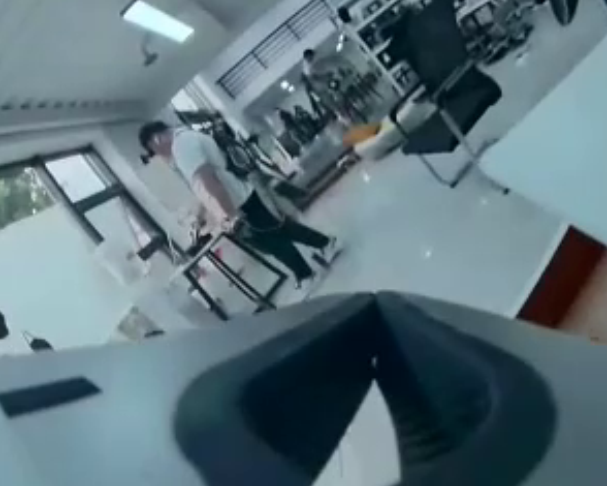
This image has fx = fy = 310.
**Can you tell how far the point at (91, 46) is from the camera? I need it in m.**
roughly 2.491 meters

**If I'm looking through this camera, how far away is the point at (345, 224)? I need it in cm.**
roughly 288.4 centimeters

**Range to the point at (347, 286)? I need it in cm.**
roughly 206.6 centimeters

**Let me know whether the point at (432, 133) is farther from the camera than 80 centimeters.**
yes

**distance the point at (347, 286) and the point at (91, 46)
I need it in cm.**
roughly 318.5 centimeters

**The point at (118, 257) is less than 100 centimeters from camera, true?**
no

